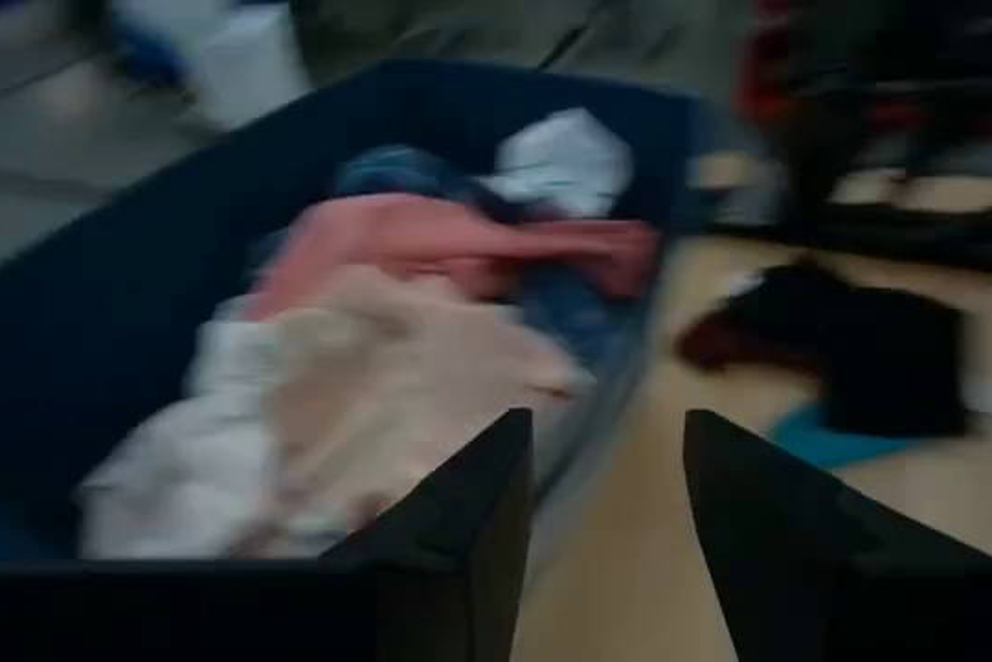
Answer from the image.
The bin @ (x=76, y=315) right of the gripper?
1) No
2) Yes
1
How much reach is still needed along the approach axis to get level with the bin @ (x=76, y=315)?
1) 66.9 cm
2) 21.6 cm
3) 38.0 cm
2
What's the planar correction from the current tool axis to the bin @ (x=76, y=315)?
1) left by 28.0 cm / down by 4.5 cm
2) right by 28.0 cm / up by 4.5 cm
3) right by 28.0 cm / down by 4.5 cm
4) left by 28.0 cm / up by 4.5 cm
1
